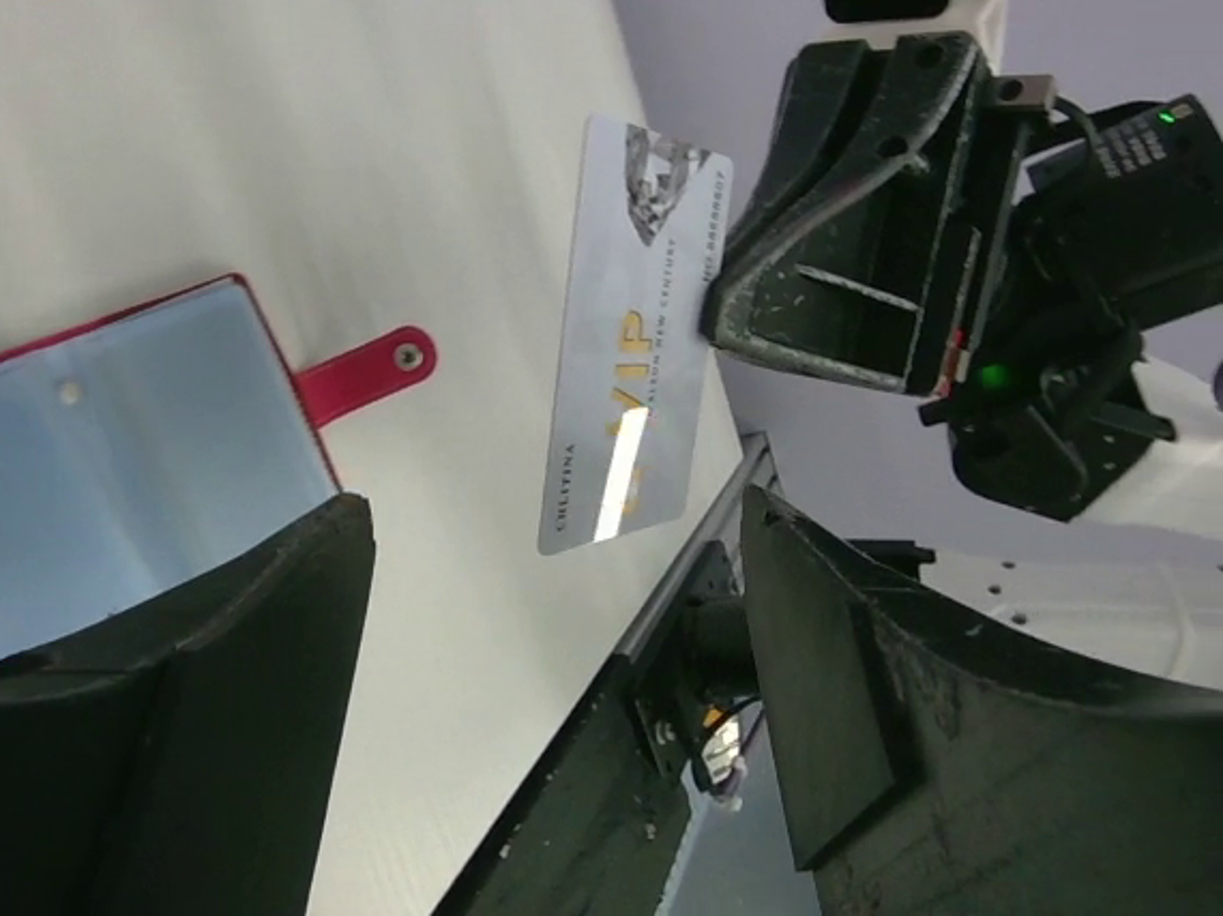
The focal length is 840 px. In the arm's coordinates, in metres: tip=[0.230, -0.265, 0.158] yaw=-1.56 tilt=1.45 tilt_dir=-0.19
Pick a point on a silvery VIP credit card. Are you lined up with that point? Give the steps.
Silvery VIP credit card: at (653, 191)
Where the gripper would land, going straight down: (86, 606)
Error right in the image: about 0.006 m
Error up in the image: about 0.067 m
Image right, in the arm's axes = (cos(yaw), sin(yaw)) = (cos(-1.56), sin(-1.56)) = (0.011, -1.000)
Image up, in the arm's axes = (-sin(yaw), cos(yaw)) = (1.000, 0.011)
Move = error right * image right + error up * image up = 0.006 * (0.011, -1.000) + 0.067 * (1.000, 0.011) = (0.067, -0.005) m
Target = tip + move = (0.230, -0.265) + (0.067, -0.005) = (0.297, -0.270) m
Length of the move = sqrt(0.067^2 + (-0.005)^2) = 0.067 m
Lined up (within 0.02 m)? 0.067 >= 0.02, so no
